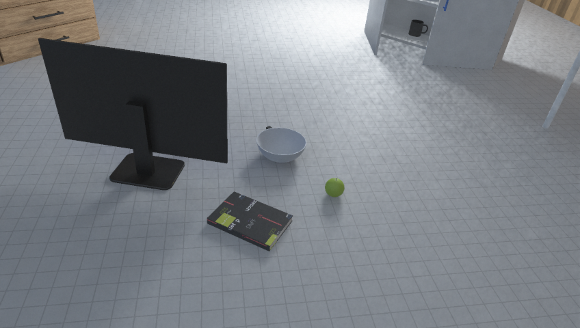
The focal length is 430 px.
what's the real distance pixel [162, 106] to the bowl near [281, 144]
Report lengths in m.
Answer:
0.52 meters
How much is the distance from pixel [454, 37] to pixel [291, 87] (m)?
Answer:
1.02 meters
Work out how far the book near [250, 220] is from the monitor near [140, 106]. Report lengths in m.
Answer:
0.49 meters
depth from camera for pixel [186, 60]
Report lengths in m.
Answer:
1.24 meters
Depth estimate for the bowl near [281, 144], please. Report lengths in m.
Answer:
1.70 meters
